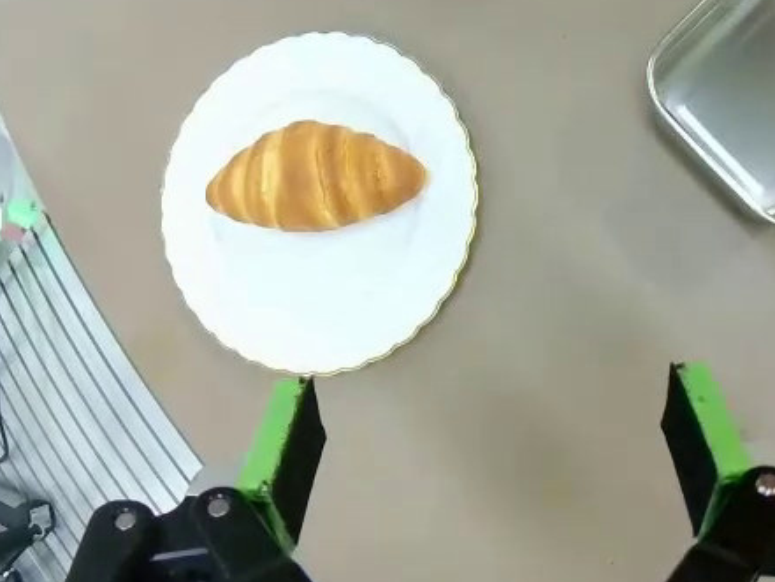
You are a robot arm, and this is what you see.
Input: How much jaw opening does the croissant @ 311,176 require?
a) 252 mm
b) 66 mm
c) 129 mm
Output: b
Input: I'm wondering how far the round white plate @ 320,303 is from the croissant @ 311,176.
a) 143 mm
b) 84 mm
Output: b
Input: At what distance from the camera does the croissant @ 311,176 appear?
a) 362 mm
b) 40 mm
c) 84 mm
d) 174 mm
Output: a
